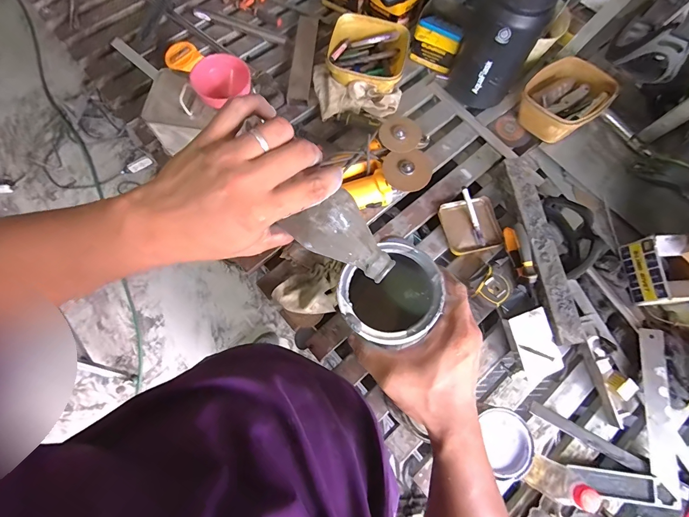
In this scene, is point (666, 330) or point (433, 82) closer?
point (666, 330)

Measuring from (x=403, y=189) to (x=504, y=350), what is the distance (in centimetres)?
36.8

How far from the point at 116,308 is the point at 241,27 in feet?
4.147

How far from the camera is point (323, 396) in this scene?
1.326 ft

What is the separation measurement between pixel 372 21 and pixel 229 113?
69.4 cm

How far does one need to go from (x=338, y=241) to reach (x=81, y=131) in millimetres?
2060

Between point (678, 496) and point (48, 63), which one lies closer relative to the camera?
point (678, 496)

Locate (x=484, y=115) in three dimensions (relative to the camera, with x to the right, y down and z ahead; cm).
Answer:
(33.2, -33.7, 81.0)

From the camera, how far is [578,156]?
78.8cm

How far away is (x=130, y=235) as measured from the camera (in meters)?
0.263

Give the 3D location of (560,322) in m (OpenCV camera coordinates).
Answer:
(0.407, 0.120, 0.643)

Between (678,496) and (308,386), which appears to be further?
(678,496)

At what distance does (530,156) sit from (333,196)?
69.5 centimetres

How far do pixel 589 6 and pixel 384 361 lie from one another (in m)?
1.054

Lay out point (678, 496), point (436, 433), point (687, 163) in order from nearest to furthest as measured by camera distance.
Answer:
point (436, 433), point (678, 496), point (687, 163)

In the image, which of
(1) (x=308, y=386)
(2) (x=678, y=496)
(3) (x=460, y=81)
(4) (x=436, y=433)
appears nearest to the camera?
(4) (x=436, y=433)

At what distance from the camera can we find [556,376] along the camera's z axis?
0.674m

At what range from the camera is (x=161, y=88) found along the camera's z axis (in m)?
0.542

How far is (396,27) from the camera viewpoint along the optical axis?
0.784 metres

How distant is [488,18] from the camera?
0.647 m

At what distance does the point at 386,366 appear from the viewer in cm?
32.4

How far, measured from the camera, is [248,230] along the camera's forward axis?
0.259m

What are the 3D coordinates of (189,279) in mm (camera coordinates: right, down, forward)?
(-705, 94, 1557)
